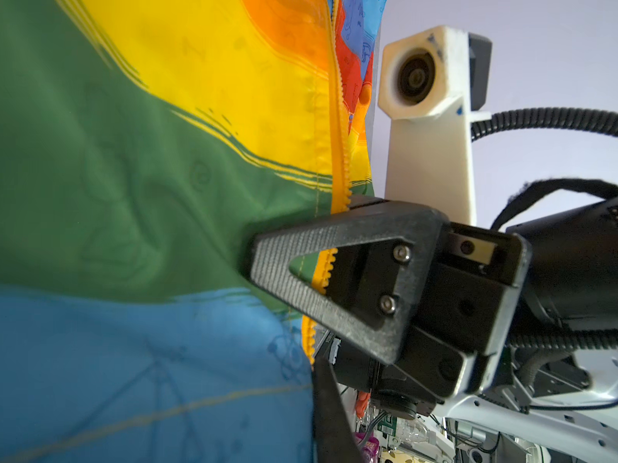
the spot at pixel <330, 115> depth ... 11.9 centimetres
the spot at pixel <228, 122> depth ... 8.2 centimetres
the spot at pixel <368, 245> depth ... 12.0 centimetres
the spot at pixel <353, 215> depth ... 9.8 centimetres
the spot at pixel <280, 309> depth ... 9.5 centimetres
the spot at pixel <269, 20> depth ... 10.1 centimetres
